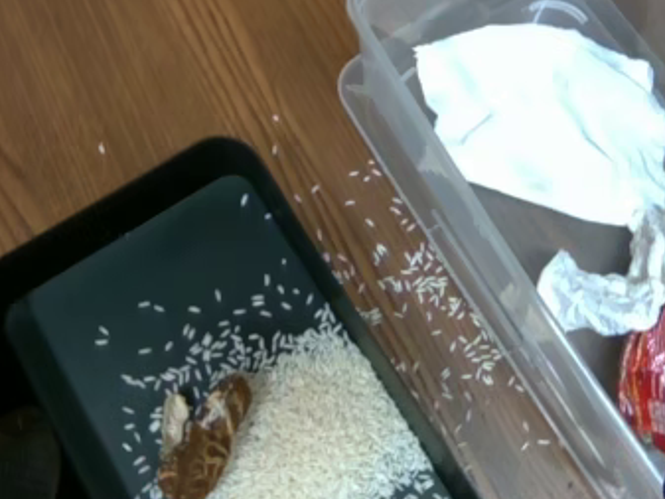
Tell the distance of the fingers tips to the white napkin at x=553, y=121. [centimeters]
32.9 centimeters

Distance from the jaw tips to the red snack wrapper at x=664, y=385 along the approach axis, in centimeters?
19.8 centimeters

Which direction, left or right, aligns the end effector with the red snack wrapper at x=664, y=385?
right

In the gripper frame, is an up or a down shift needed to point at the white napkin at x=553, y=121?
down

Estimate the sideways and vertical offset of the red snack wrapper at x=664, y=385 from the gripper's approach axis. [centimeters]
right: 16.1 centimeters and down: 15.9 centimeters

